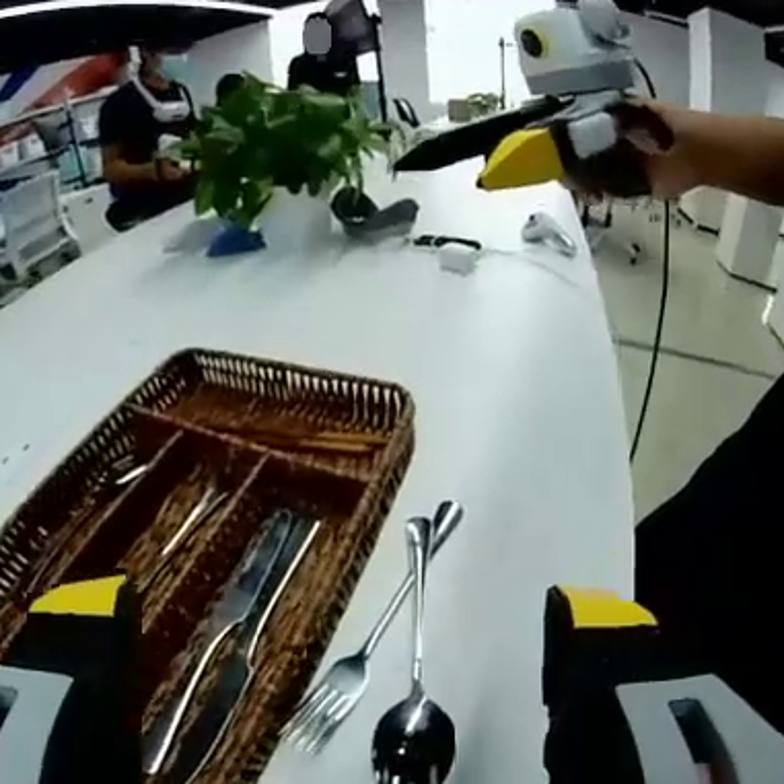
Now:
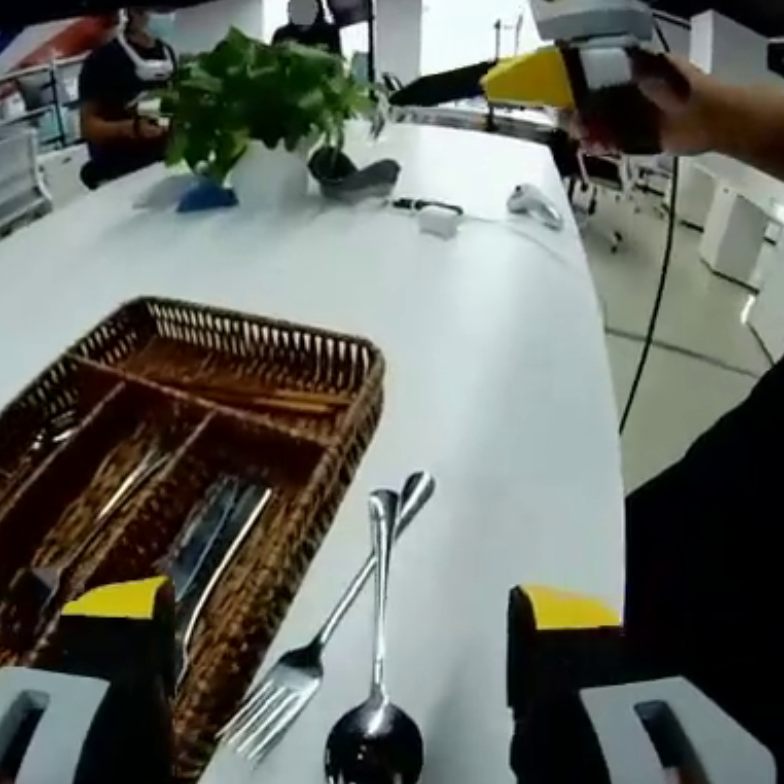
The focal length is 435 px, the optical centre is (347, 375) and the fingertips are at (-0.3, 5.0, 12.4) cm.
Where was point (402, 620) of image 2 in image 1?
[437, 630]
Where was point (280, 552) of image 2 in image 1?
[333, 575]
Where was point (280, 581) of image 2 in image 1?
[333, 599]
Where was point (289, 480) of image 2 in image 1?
[335, 512]
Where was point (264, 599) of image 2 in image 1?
[319, 614]
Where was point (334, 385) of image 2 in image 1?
[370, 426]
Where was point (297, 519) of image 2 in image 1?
[346, 546]
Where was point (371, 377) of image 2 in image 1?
[403, 418]
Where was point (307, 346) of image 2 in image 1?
[345, 391]
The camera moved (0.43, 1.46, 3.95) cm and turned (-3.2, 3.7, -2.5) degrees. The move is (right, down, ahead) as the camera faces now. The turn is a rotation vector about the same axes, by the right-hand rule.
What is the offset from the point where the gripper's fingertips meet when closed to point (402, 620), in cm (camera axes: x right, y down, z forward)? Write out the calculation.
Same point in image 1: (437, 630)
Lens distortion: too large to triangulate
Depth by eye ≈ 20.8 cm
Right of the camera ≈ 3.0 cm
Down from the camera ≈ 13.2 cm
From the fingertips = (right, down, depth) − fingertips = (3.0, 13.2, 20.8) − (-0.3, 5.0, 12.4) = (3.3, 8.2, 8.4) cm
Between the fingers? no
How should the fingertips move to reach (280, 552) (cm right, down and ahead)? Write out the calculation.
Same point in image 1: (333, 575)
Lens distortion: too large to triangulate
Depth by eye ≈ 19.1 cm
Right of the camera ≈ -3.1 cm
Down from the camera ≈ 8.3 cm
From the fingertips = (right, down, depth) − fingertips = (-3.1, 8.3, 19.1) − (-0.3, 5.0, 12.4) = (-2.8, 3.3, 6.7) cm
Between the fingers? no
